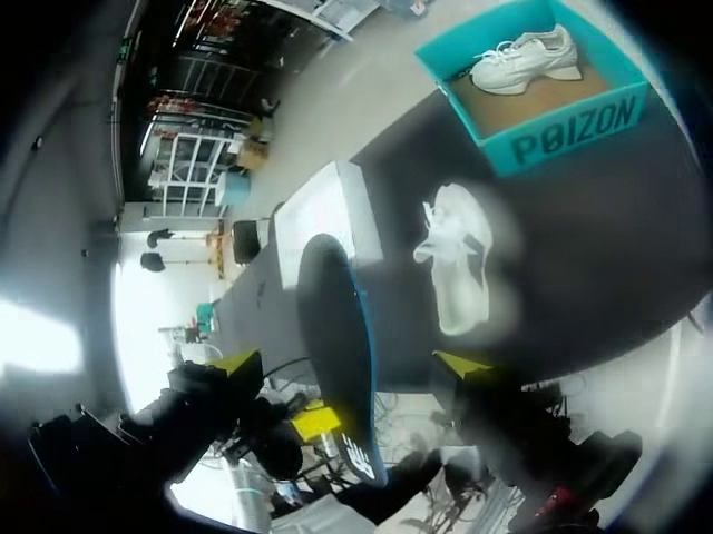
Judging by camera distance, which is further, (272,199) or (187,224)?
(187,224)

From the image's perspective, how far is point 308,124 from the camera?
7.252 feet

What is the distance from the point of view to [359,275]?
0.67 meters

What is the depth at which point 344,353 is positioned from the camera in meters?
0.17

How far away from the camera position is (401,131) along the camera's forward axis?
1.767ft

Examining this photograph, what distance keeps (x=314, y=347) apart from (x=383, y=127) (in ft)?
5.65

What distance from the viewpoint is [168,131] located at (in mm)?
1982

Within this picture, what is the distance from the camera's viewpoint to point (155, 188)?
3.23 metres

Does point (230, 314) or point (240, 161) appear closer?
point (230, 314)

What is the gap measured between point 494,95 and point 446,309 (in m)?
0.48

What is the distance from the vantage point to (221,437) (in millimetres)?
56

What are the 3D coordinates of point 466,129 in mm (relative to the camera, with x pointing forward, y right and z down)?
(411, 261, -311)

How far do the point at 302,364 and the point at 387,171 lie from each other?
2.671ft

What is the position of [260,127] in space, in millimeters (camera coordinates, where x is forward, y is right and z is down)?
(2763, -1279, -2027)

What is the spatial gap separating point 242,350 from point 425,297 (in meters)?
1.57

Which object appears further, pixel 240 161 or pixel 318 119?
pixel 240 161

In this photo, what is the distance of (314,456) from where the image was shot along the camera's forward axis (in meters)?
1.76

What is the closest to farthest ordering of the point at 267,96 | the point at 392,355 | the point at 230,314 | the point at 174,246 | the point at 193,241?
1. the point at 392,355
2. the point at 230,314
3. the point at 267,96
4. the point at 174,246
5. the point at 193,241

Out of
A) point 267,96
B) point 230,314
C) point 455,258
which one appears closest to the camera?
point 455,258

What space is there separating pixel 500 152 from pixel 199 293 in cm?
471.7

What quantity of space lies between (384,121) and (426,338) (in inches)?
62.18

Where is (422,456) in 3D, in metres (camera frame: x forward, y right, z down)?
(1.251, 0.539, 1.382)

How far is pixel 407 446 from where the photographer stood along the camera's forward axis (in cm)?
139.7
